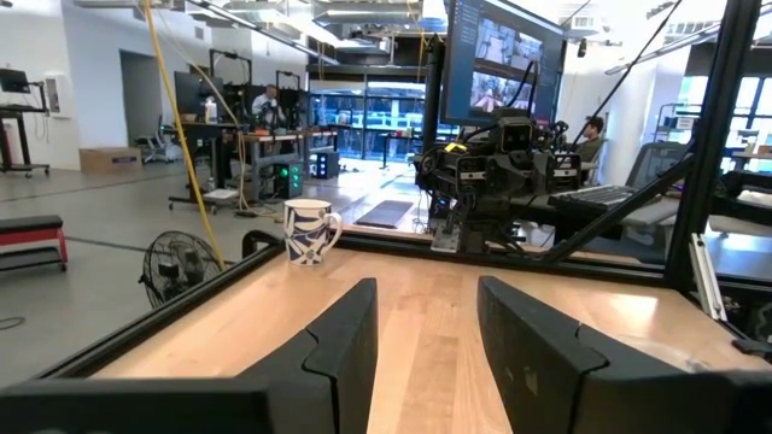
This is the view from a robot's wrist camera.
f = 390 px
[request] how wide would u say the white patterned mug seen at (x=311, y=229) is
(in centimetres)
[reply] about 10.2cm
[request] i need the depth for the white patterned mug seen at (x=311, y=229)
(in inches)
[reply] about 26.2in
